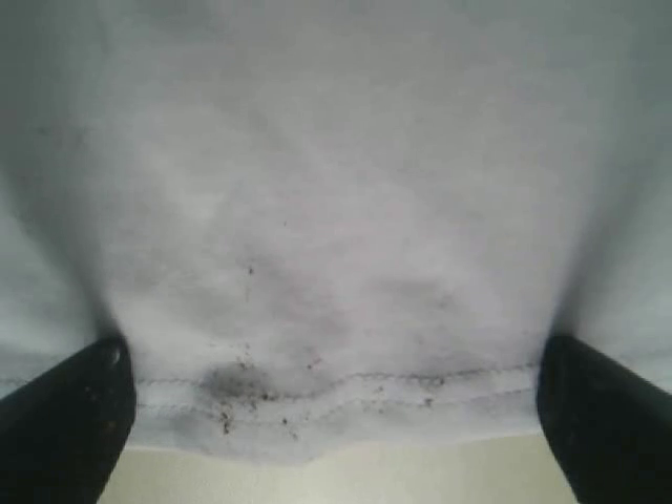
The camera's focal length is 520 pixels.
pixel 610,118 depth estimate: 0.10 meters
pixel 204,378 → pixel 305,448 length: 0.03 meters
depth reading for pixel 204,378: 0.12 meters
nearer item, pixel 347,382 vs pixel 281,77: pixel 281,77
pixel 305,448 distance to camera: 0.13 meters
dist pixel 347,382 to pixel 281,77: 0.07 meters
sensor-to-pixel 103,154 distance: 0.10 meters
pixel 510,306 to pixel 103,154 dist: 0.09 meters
